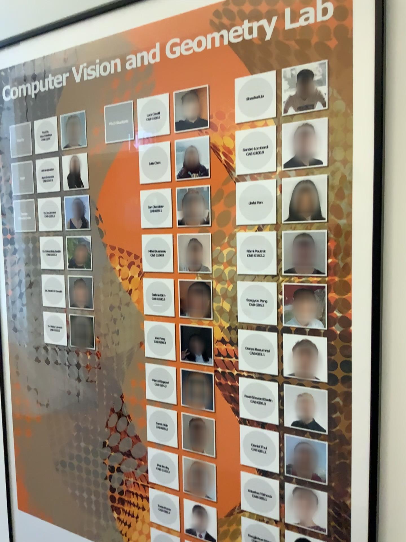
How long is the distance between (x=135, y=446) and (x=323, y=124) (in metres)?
0.73

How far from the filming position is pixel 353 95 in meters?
0.69

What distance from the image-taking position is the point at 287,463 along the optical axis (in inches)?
31.1

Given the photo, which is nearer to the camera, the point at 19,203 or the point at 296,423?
the point at 296,423

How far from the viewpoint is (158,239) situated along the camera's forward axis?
35.1 inches

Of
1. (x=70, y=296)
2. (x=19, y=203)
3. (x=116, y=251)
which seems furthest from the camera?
(x=19, y=203)

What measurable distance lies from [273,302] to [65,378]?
553mm

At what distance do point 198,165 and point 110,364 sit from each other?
0.47 metres

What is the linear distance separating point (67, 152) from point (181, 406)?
1.96 ft

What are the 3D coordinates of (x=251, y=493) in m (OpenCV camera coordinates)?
(0.09, 0.42, 0.83)

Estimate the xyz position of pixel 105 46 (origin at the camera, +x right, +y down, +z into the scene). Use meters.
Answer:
(-0.20, -0.45, 0.93)

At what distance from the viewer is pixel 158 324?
90cm

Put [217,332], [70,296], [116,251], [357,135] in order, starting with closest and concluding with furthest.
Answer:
[357,135] → [217,332] → [116,251] → [70,296]

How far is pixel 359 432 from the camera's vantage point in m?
0.72

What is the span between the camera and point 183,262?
87 centimetres

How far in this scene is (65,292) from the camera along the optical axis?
1.03m

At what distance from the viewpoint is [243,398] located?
82 centimetres

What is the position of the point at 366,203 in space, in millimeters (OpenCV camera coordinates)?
(252, -95, 696)

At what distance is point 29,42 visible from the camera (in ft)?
3.46

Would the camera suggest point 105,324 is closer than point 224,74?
No

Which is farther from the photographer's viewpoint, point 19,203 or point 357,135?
point 19,203

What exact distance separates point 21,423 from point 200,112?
0.89m

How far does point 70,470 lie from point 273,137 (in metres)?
0.88
